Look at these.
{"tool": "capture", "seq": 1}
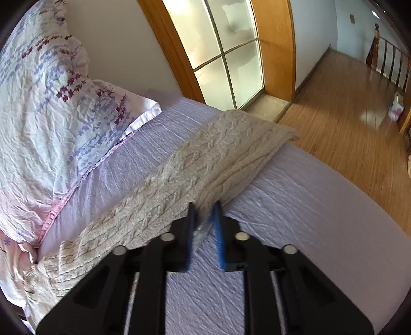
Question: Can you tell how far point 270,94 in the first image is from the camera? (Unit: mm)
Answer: Approximately 1262 mm.

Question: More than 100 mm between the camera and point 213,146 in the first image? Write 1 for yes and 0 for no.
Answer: 1

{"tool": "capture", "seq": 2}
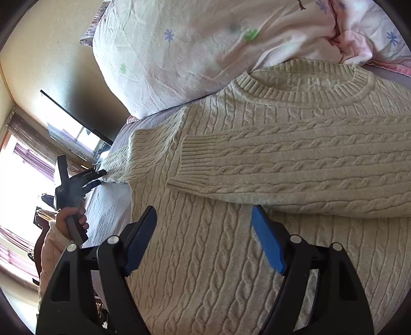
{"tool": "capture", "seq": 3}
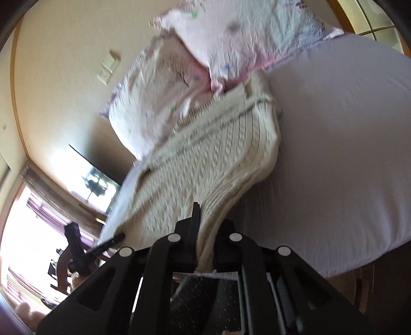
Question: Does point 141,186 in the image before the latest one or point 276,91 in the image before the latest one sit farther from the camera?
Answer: Point 141,186 in the image before the latest one sits farther back.

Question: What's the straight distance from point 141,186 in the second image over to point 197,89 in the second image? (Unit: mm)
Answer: About 185 mm apart.

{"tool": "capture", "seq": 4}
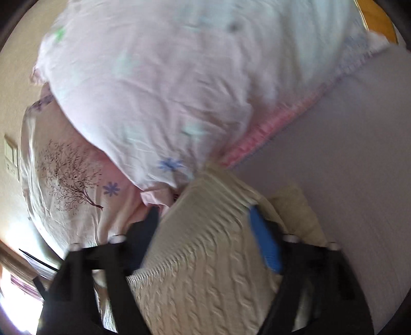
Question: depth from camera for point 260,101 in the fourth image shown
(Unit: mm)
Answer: Point 260,101 in the fourth image shown sits about 124 mm away.

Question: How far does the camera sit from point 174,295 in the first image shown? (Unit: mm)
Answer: It's roughly 98 mm from the lens.

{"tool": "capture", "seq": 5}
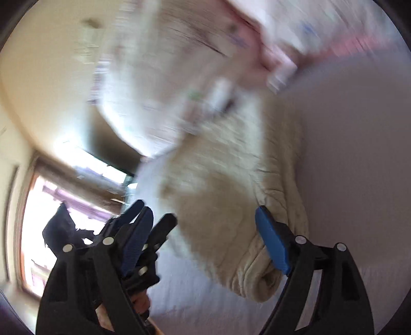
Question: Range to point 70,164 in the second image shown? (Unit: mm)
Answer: I'd estimate 2100 mm.

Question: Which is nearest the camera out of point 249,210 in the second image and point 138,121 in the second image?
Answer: The closer one is point 249,210 in the second image.

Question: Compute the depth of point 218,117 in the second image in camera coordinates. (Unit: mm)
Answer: Depth: 213 mm.

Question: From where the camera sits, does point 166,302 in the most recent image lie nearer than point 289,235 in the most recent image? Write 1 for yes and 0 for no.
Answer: 0

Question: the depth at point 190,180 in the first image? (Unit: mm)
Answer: 148 mm from the camera.

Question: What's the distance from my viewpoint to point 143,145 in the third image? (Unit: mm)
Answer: It's 638 mm away.

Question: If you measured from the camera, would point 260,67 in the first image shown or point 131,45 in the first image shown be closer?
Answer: Point 131,45 in the first image shown, by the look of it.

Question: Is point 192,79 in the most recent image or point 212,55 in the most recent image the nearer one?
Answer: That would be point 212,55 in the most recent image.

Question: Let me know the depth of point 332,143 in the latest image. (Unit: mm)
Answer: Roughly 122 mm from the viewpoint.

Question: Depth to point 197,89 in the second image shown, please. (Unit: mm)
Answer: Depth: 247 mm.

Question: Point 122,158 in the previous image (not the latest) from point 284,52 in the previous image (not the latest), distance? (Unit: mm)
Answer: It's about 178 mm.

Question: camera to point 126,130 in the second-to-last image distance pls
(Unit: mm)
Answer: 124 mm from the camera.

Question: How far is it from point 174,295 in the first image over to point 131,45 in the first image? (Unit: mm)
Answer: Just about 472 mm.

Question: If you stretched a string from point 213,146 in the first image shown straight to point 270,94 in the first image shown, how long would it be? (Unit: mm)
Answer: Close to 1430 mm.

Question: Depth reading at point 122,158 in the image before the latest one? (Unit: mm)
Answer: Roughly 148 mm from the viewpoint.

